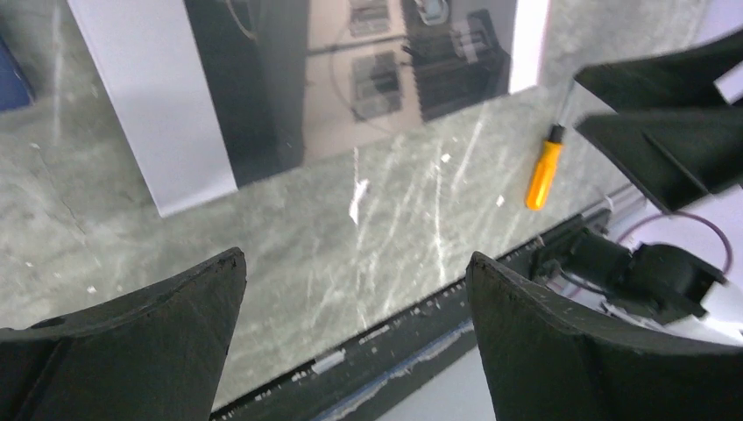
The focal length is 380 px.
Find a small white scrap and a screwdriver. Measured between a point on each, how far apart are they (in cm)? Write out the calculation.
Small white scrap: at (359, 190), depth ≈ 25.0 cm
Screwdriver: at (545, 168), depth ≈ 37.4 cm
Difference across the image ≈ 18.3 cm
Depth difference = 37.4 - 25.0 = 12.4 cm
Distance = √(difference across the image² + depth difference²) = √(18.3² + 12.4²) = 22.1 cm
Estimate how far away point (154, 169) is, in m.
0.166
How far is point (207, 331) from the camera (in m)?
0.114
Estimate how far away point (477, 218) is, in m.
0.354
